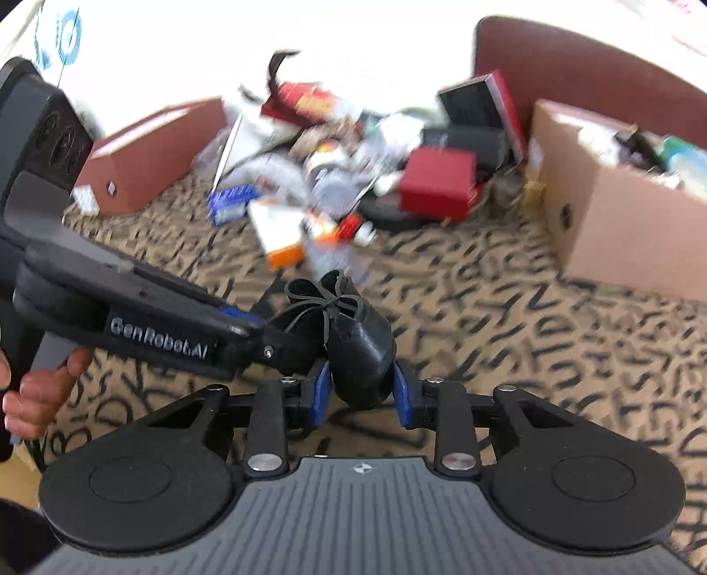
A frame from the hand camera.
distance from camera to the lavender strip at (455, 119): Not in view.
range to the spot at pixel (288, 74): 47 centimeters.
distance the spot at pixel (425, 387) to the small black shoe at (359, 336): 3 centimeters.
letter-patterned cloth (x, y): (552, 336)
